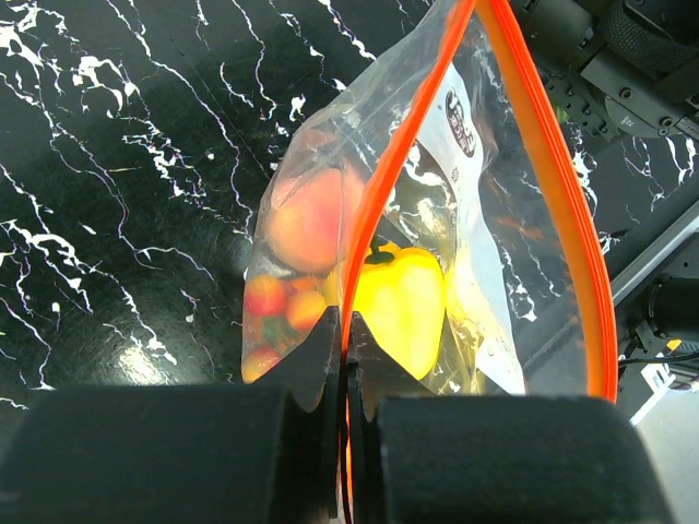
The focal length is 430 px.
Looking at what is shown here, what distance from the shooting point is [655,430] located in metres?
0.466

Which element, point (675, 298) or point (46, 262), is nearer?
point (46, 262)

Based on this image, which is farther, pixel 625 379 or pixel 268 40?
pixel 625 379

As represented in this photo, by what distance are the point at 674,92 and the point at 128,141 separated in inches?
13.52

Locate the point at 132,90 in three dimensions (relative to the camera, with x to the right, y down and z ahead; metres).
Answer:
(-0.162, -0.131, 0.313)

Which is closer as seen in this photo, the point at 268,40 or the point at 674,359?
the point at 268,40

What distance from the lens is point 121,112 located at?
0.311 metres

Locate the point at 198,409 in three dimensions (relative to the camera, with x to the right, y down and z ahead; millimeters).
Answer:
(-12, 11, 33)

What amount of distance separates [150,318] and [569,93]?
363mm

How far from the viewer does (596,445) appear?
0.104 ft

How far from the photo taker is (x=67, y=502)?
2.8cm

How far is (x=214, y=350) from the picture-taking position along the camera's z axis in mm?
331

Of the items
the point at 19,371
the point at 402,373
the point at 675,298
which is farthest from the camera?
the point at 675,298

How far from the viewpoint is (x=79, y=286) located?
303 mm

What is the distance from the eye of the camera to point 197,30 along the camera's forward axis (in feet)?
1.071

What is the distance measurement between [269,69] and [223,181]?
100 mm

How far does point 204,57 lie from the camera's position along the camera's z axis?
1.077ft

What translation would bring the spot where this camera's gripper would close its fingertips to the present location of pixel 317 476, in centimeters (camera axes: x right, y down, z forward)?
(-0.3, 1.0, -9.1)

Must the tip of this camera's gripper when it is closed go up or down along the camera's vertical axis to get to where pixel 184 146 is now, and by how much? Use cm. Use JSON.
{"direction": "up", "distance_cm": 11.0}

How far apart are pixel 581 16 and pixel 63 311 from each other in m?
0.371

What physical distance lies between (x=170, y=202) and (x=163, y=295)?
0.231 ft

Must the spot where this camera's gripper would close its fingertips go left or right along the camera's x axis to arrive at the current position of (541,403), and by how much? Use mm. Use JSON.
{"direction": "right", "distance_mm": 17}

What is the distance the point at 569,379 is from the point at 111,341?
0.428 m

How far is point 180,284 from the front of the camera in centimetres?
32.3

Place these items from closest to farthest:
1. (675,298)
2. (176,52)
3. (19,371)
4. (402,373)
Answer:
(402,373) < (19,371) < (176,52) < (675,298)

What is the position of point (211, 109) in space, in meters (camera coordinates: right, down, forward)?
(-0.109, -0.122, 0.330)

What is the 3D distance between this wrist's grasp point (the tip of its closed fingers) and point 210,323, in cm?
21.1
